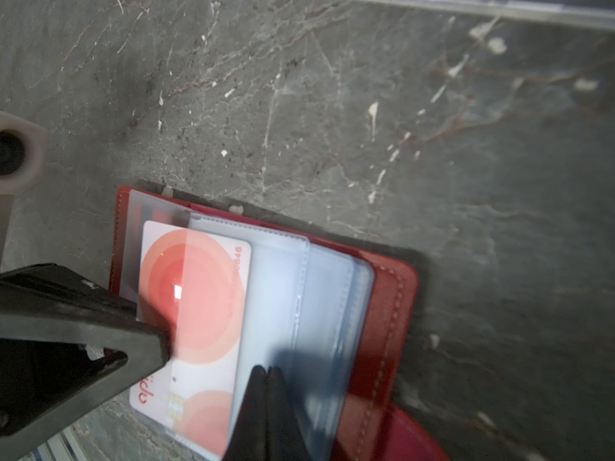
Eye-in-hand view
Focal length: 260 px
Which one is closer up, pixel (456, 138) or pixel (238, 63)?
pixel (456, 138)
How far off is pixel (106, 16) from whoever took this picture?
16.5 cm
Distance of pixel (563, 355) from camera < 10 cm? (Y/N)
Y
